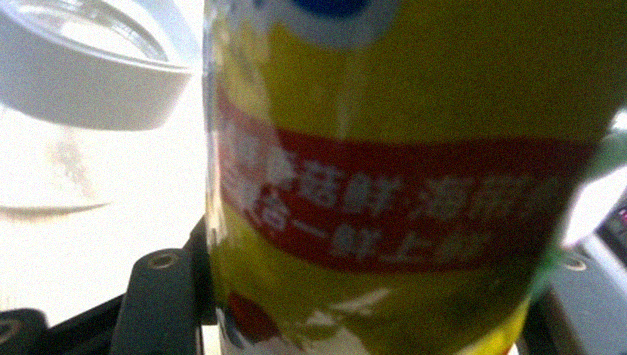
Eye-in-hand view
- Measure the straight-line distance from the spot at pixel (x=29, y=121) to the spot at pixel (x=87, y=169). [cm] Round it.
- about 4cm
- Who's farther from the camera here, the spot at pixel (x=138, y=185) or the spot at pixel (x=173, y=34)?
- the spot at pixel (x=173, y=34)
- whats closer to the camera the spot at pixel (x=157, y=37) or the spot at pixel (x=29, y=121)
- the spot at pixel (x=29, y=121)
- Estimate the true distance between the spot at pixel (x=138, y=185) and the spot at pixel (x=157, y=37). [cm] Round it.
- about 17cm
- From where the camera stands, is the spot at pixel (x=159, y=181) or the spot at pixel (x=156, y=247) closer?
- the spot at pixel (x=156, y=247)
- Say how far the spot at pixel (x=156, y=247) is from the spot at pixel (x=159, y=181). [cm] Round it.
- about 5cm
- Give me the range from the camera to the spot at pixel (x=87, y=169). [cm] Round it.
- about 19cm
